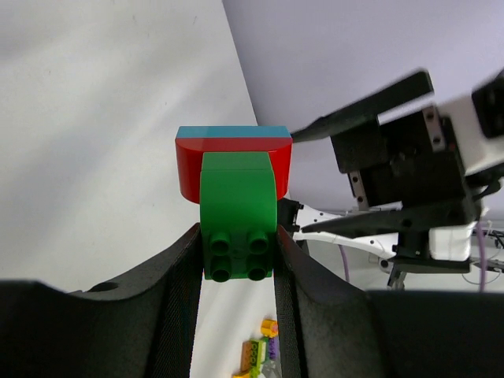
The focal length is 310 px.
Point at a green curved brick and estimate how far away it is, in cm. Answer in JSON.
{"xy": [239, 190], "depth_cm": 12.8}
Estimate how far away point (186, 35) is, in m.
0.528
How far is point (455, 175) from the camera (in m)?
0.229
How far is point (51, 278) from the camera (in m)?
0.337
